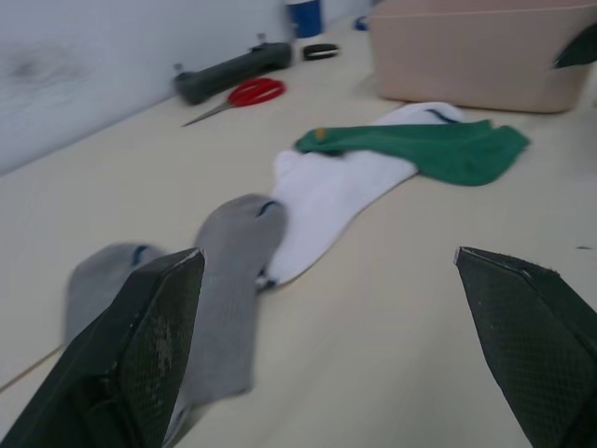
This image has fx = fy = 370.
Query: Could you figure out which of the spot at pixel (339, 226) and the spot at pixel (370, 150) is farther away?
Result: the spot at pixel (370, 150)
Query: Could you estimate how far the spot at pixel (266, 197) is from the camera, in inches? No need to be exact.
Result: 13 inches
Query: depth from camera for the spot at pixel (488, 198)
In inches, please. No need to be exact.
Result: 11 inches
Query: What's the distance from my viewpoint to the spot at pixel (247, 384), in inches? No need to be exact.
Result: 8 inches
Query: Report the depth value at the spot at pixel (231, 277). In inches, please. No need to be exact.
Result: 10 inches
